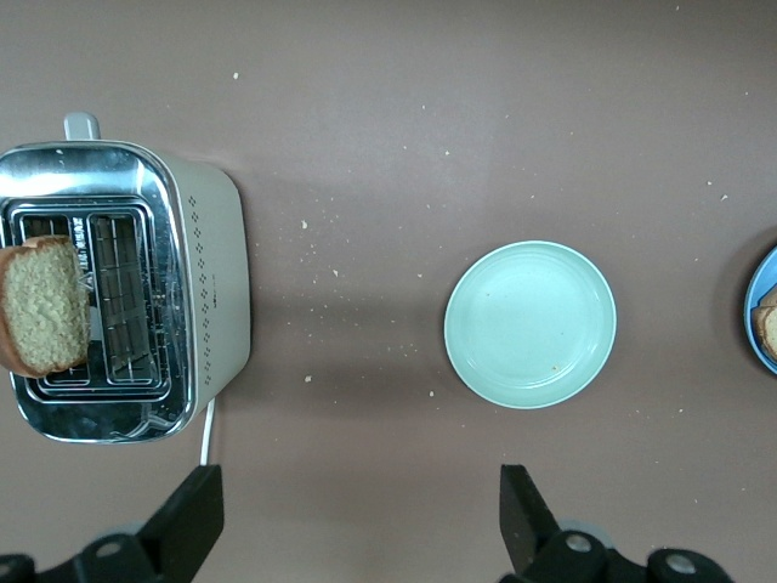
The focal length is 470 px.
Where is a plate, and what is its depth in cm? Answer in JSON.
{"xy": [529, 315], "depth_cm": 55.3}
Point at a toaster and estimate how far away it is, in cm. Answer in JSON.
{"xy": [152, 219], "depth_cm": 36.2}
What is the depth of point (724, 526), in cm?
60.6
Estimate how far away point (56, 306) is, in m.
0.37
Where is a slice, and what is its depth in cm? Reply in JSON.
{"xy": [44, 303], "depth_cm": 35.9}
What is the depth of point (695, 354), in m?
0.57
